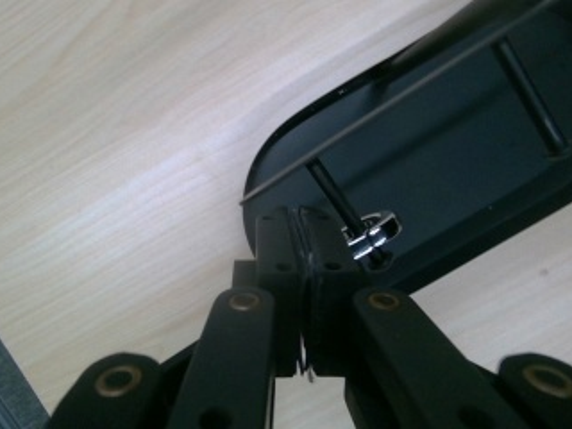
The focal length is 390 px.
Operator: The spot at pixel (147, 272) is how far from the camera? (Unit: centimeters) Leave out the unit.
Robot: 30.1
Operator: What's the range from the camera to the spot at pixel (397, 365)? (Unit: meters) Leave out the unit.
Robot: 0.057
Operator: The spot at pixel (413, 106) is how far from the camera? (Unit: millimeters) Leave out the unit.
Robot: 299
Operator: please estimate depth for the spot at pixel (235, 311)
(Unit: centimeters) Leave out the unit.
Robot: 7.0
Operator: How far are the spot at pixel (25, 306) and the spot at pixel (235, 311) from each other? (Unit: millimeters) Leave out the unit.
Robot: 309
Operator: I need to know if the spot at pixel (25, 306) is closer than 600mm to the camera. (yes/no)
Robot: yes
